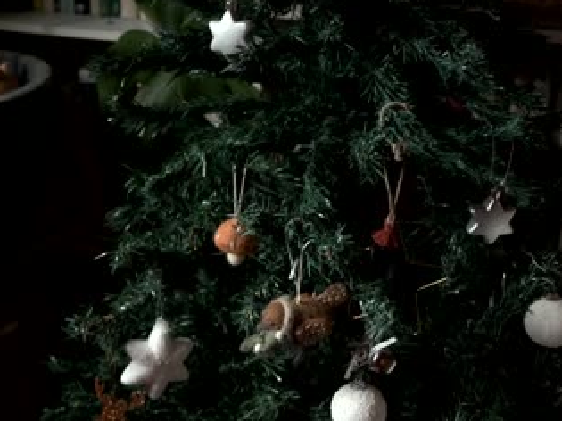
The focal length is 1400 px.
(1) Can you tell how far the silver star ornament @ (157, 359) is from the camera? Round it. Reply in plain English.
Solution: The camera's distance to the silver star ornament @ (157, 359) comes out to 1.3 m.
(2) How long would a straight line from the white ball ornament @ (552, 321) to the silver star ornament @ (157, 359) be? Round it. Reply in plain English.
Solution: Straight-line distance, the white ball ornament @ (552, 321) to the silver star ornament @ (157, 359): 0.4 m.
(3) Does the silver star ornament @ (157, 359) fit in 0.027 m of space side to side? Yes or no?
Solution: No.
